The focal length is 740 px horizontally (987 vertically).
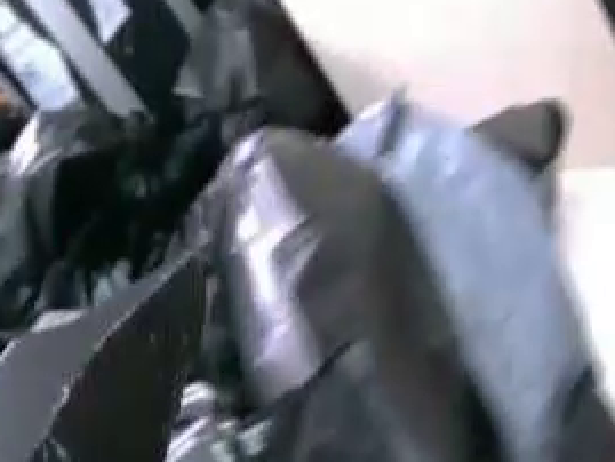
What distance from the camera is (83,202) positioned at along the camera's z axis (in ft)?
3.387

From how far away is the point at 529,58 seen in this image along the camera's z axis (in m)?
0.613

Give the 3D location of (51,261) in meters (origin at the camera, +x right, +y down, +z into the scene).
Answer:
(-0.325, 0.031, 1.027)

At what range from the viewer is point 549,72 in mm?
604

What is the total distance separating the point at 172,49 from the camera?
127.4 cm

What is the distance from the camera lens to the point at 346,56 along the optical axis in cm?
82.1

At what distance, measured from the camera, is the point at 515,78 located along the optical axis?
2.108 feet

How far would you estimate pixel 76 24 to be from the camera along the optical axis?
121.2cm

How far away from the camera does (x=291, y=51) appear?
86.0 centimetres

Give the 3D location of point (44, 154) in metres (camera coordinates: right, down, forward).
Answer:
(-0.331, -0.073, 1.024)

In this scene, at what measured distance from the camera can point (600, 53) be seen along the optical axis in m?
0.552
